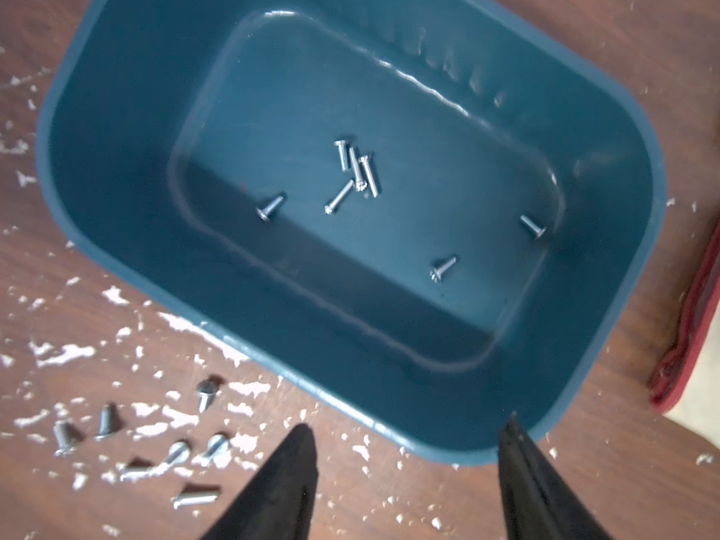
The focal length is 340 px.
Which side of the fingers is the screw at x=332, y=205 on, and how far over, in inches? Tell me briefly.
I'd say 1.7 inches left.

The dark teal storage box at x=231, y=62: nearer than 5 inches to the end effector's fingertips? Return a boolean.
False

How far away along the pointing direction is the screw at x=332, y=205 from the gripper fingertips, in inches? Tell me briefly.
Something like 5.0 inches.

